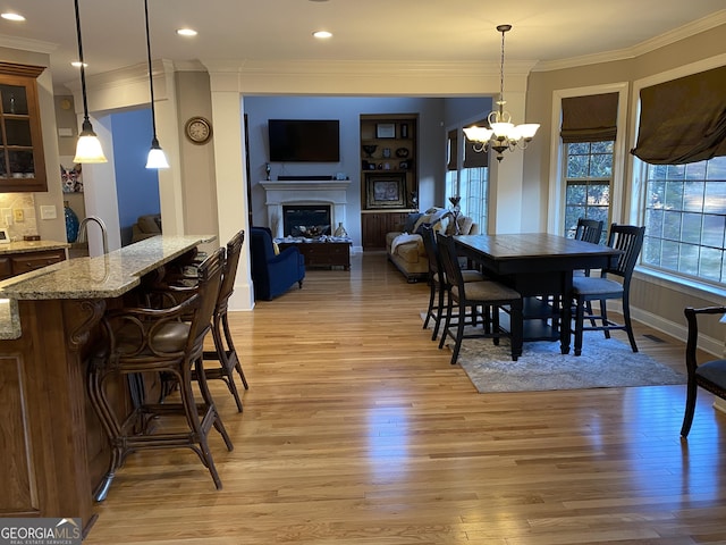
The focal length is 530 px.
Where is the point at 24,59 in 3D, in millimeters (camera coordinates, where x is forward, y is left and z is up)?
(4621, 2959, 1859)

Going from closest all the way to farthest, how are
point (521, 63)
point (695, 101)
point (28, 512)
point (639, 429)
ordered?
point (28, 512) < point (639, 429) < point (695, 101) < point (521, 63)

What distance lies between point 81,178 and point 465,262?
5078 millimetres

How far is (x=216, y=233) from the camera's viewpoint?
575 cm

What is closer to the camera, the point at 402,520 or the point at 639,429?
the point at 402,520

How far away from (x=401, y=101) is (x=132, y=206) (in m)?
5.29

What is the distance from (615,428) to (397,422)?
1221 millimetres

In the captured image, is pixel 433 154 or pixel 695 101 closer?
pixel 695 101

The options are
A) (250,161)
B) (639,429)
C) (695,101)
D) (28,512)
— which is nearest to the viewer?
(28,512)

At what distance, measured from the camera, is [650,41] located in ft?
15.5

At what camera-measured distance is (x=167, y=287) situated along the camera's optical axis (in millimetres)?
3002

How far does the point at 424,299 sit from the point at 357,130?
5.03 meters

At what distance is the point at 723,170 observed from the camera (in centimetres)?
418

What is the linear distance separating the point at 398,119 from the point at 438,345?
6.85 meters

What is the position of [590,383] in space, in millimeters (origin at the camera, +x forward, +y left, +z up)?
(3602, -1549, -753)

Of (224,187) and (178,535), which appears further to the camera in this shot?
(224,187)

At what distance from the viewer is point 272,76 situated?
214 inches

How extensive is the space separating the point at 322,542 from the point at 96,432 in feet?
3.85

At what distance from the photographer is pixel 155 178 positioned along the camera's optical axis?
1002cm

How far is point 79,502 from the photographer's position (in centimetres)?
212

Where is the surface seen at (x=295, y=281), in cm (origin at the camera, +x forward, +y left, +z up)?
(688, 88, -11)

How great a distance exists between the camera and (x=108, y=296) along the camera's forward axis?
6.32 feet

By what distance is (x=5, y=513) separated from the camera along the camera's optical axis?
6.86 ft
